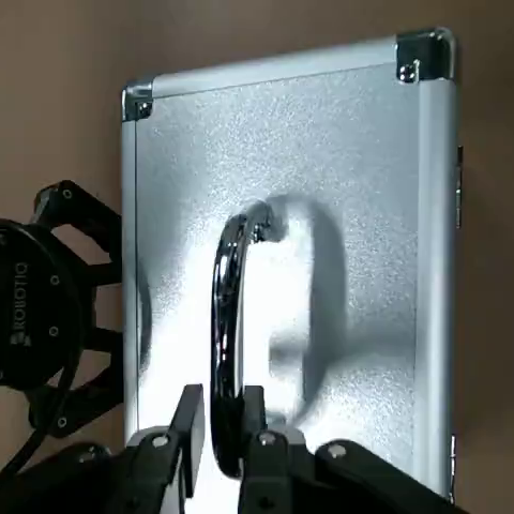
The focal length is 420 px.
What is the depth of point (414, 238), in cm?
15.7
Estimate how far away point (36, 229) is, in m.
0.203
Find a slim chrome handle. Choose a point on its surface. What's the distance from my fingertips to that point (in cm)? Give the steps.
Where the fingertips would meet: at (224, 404), depth ~ 15.6 cm
Slim chrome handle: at (254, 225), depth ~ 16.5 cm
Forward = object depth - fingertip depth = 16.5 - 15.6 = 0.9 cm
Right of the fingertips ~ 1.1 cm
Down from the fingertips ~ -6.8 cm
Total distance = sqrt(forward**2 + right**2 + down**2) = sqrt(0.9**2 + 1.1**2 + (-6.8)**2) = 6.9 cm
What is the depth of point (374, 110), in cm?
16.1
